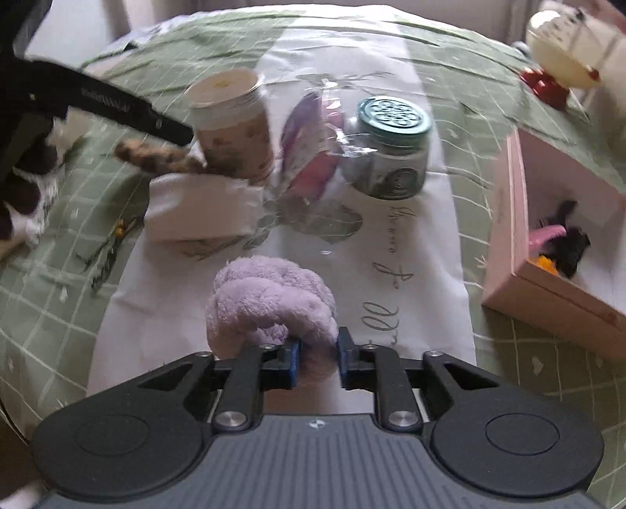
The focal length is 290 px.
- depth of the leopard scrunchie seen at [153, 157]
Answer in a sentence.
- It's about 25 cm away.
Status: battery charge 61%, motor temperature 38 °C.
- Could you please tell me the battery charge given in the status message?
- The battery charge is 61%.
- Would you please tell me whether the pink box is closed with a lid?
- No, the pink box is open.
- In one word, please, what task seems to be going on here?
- Grasping
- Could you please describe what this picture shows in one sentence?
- A black gripper holds a fluffy lilac ring-shaped item above a surface covered with a green grid-patterned cloth, with a jar, a cup, an open pink box and other small items around it.
